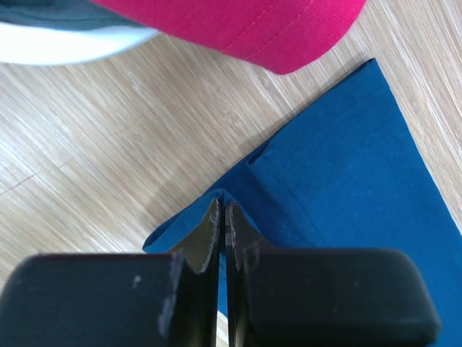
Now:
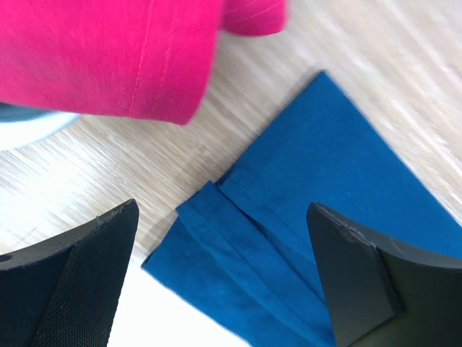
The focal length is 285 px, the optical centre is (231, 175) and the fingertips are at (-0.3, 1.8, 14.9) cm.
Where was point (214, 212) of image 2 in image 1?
[240, 192]
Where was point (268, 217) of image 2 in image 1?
[291, 204]
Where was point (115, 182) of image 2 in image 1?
[132, 139]
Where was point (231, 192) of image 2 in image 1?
[261, 172]
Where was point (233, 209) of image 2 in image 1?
[259, 190]
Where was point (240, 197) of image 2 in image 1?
[269, 179]
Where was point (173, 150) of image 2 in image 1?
[203, 114]
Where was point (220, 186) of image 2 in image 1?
[250, 164]
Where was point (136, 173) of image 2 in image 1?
[158, 132]
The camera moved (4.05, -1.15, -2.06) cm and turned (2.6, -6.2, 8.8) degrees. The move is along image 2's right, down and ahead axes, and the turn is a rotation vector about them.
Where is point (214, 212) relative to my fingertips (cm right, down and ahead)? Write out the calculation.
Match in image 1: (240, 192)
Lens distortion: small
Corrected for the turn = (240, 192) rotated by (-2.6, 6.2, -8.8) degrees = (275, 201)
Shift in x = 275 − 214 = 61 px
Pixels from centre = 275 − 231 = 44 px
Depth = (focal length × move right − pixels from centre × move ahead) / shift = (285 × 4.05 − 44 × (-2.06)) / 61 = (1154.25 − (-90.64)) / 61 = 1244.89 / 61 = 20.4 cm
Right of the camera = (x − centre x) × depth / focal length = (214 − 231) × 20.4 / 285 = -1.2 cm
Down from the camera = (y − centre y) × depth / focal length = (212 − 175) × 20.4 / 285 = 2.6 cm
From the fingertips = (right, down, depth) − fingertips = (-1.2, 2.6, 20.4) − (-0.3, 1.8, 14.9) = (-0.9, 0.8, 5.5) cm
Between the fingers? no
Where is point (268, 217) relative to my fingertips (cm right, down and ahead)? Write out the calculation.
Match in image 1: (291, 204)
Lens distortion: small
Corrected for the turn = (291, 204) rotated by (-2.6, 6.2, -8.8) degrees = (329, 206)
Shift in x = 329 − 268 = 61 px
Pixels from centre = 329 − 231 = 98 px
Depth = (focal length × move right − pixels from centre × move ahead) / shift = (285 × 4.05 − 98 × (-2.06)) / 61 = (1154.25 − (-201.88)) / 61 = 1356.13 / 61 = 22.2 cm
Right of the camera = (x − centre x) × depth / focal length = (268 − 231) × 22.2 / 285 = 2.9 cm
Down from the camera = (y − centre y) × depth / focal length = (217 − 175) × 22.2 / 285 = 3.3 cm
From the fingertips = (right, down, depth) − fingertips = (2.9, 3.3, 22.2) − (-0.3, 1.8, 14.9) = (3.2, 1.5, 7.3) cm
Between the fingers? no
